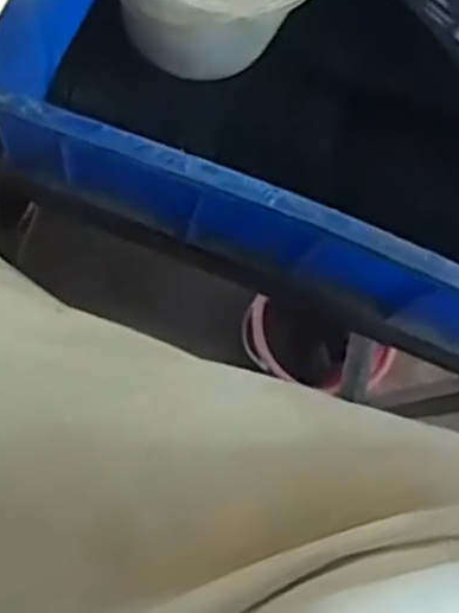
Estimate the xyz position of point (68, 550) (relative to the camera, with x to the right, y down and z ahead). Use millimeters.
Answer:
(-73, 108, 365)

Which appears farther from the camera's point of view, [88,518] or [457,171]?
[457,171]

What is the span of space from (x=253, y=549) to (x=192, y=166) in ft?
0.769

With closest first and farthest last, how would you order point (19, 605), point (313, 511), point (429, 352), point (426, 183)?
point (19, 605) < point (313, 511) < point (429, 352) < point (426, 183)

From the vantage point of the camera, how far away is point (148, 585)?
368 mm

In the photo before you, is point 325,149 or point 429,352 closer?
point 429,352

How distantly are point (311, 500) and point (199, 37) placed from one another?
349mm

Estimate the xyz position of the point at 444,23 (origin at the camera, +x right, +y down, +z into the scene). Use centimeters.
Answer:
(9.2, -12.2, 32.7)

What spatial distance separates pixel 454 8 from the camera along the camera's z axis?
0.322 metres

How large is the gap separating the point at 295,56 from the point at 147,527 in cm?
47.5

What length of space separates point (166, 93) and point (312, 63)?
14.0cm

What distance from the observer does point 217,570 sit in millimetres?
377

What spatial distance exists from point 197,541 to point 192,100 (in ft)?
1.410

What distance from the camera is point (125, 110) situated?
0.665 metres

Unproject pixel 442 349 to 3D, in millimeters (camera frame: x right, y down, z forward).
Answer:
(172, 33, 652)

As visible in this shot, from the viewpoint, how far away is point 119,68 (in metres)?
0.654

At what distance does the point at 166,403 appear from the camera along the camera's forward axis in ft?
1.292

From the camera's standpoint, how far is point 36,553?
36.2 cm

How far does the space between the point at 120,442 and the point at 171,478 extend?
0.029 m

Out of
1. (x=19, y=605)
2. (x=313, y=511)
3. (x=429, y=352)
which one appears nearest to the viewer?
(x=19, y=605)

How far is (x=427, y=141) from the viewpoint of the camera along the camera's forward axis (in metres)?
0.712

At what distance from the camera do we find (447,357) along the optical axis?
2.174 ft
